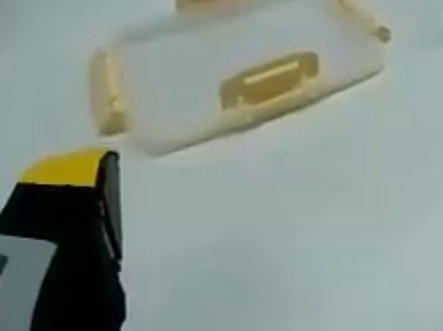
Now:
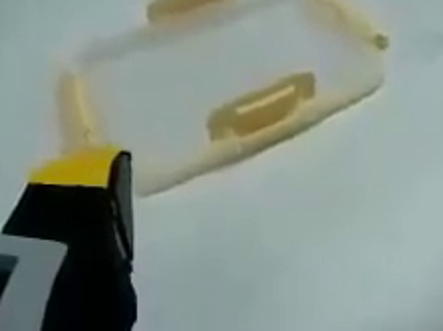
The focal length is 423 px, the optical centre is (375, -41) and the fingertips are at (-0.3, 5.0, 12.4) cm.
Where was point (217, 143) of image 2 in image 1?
[228, 111]
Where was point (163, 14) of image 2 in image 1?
[190, 4]
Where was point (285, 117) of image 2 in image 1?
[290, 91]
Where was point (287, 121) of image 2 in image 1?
[292, 95]
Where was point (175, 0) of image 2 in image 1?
out of view
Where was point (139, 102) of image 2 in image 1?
[164, 77]
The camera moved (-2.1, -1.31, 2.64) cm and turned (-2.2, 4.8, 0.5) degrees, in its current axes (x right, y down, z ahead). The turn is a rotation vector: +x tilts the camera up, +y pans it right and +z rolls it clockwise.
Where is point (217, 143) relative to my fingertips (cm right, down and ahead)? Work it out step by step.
Same point in image 1: (228, 111)
Lens distortion: too large to triangulate
Depth ≈ 19.2 cm
Right of the camera ≈ -8.2 cm
Down from the camera ≈ 9.5 cm
Offset = (right, down, depth) - fingertips = (-8.2, 9.5, 19.2) - (-0.3, 5.0, 12.4) = (-7.9, 4.5, 6.8) cm
Between the fingers? no
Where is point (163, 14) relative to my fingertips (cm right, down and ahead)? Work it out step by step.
Same point in image 1: (190, 4)
Lens distortion: too large to triangulate
Depth ≈ 23.9 cm
Right of the camera ≈ -13.3 cm
Down from the camera ≈ 3.4 cm
Offset = (right, down, depth) - fingertips = (-13.3, 3.4, 23.9) - (-0.3, 5.0, 12.4) = (-13.0, -1.6, 11.5) cm
Between the fingers? no
